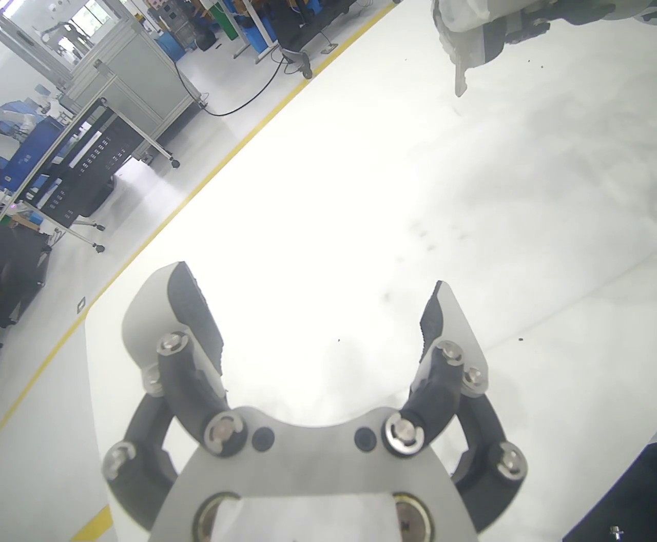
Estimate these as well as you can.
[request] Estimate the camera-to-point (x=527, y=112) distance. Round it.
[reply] 25 cm
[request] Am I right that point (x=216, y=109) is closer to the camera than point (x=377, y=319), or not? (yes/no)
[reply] no
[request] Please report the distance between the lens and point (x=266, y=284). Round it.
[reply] 30 cm
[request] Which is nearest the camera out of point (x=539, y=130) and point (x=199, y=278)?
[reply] point (x=539, y=130)
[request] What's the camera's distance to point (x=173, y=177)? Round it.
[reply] 216 cm
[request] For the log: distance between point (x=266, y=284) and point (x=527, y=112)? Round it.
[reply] 35 cm
